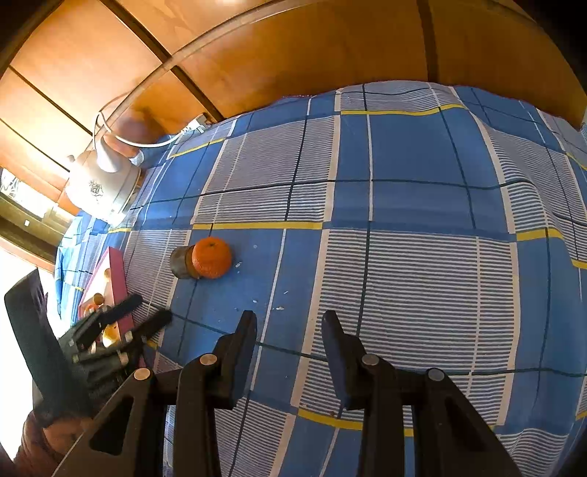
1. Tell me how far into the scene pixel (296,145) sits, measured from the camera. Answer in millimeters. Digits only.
240
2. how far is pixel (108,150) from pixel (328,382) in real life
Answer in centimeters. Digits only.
49.4
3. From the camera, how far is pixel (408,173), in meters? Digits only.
0.175
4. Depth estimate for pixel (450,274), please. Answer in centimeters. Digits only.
13.7
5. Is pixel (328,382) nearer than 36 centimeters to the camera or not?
Yes.
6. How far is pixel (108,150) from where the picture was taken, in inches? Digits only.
11.4
